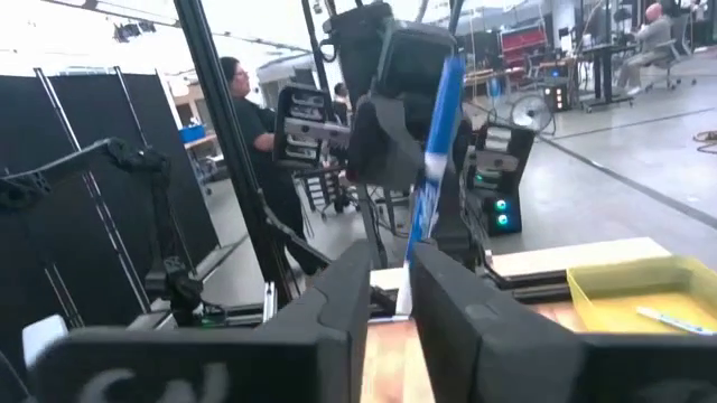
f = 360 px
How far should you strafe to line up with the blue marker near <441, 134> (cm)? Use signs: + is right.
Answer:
4
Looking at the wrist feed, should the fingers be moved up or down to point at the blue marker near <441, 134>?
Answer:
up
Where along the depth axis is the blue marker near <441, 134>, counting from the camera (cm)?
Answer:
20
